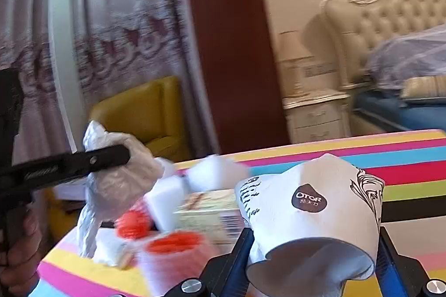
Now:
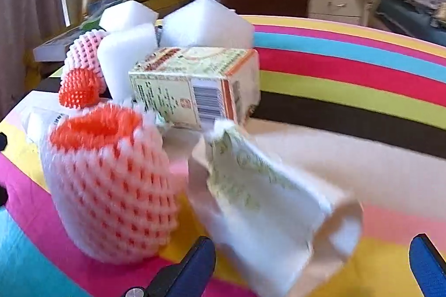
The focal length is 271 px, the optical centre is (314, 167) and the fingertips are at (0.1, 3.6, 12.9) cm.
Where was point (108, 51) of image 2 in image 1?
[153, 199]
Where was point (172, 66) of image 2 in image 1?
[204, 205]
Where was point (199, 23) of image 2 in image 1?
[213, 174]
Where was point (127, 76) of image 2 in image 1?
[171, 215]
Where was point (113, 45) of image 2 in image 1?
[156, 194]
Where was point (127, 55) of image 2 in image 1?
[168, 201]
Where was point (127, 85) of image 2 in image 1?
[173, 221]
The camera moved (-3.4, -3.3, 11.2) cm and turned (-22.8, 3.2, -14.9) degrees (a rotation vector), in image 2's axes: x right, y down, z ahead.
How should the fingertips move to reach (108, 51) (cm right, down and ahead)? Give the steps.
Same point in image 1: (153, 199)
Lens distortion: too large to triangulate
Depth by eye ≈ 17.9 cm
Right of the camera ≈ -19.1 cm
Down from the camera ≈ -10.7 cm
From the fingertips = (right, down, depth) - fingertips = (-19.1, -10.7, 17.9) - (0.1, 3.6, 12.9) = (-19.2, -14.3, 5.0) cm
Would the fingertips close on that exact spot? no
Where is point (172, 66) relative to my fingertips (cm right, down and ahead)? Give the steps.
Same point in image 1: (204, 205)
Lens distortion: too large to triangulate
Depth by eye ≈ 17.2 cm
Right of the camera ≈ -10.6 cm
Down from the camera ≈ -7.6 cm
From the fingertips = (right, down, depth) - fingertips = (-10.6, -7.6, 17.2) - (0.1, 3.6, 12.9) = (-10.7, -11.2, 4.3) cm
Would the fingertips close on that exact spot? no
